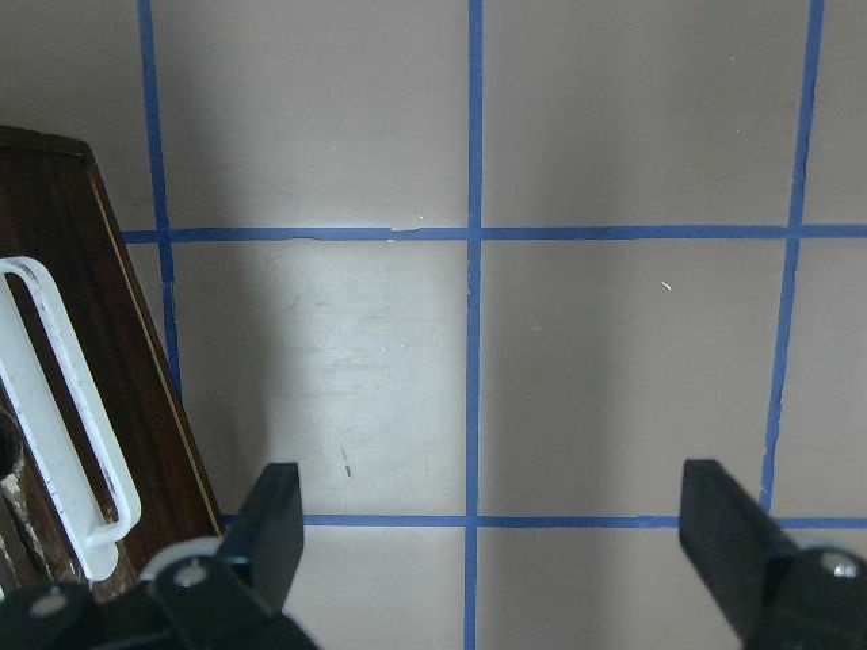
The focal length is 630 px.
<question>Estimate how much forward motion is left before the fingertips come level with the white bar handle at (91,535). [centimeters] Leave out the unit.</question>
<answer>16.6</answer>
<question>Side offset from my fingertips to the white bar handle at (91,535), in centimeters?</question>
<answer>left: 21.0</answer>
